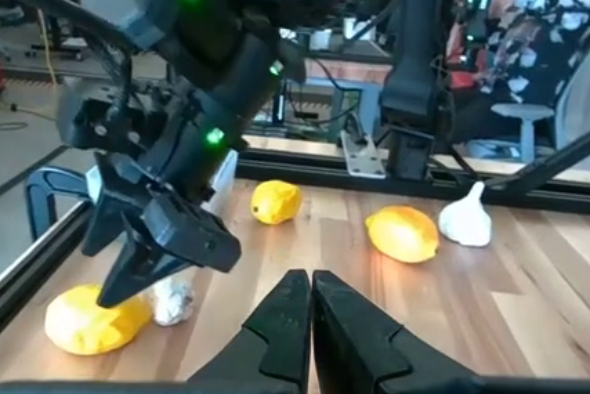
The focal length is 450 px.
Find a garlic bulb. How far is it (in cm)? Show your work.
Pixel: (464, 219)
Edge pixels: (440, 214), (488, 214)
Size in pixels = 488 - 440 = 48 px
Physical size: about 5.1 cm
Depth = focal length * physical size / size in pixels = 450 * 5.1 / 48 = 47.8 cm
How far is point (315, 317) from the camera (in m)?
0.086
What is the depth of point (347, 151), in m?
0.678
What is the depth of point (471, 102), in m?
1.960
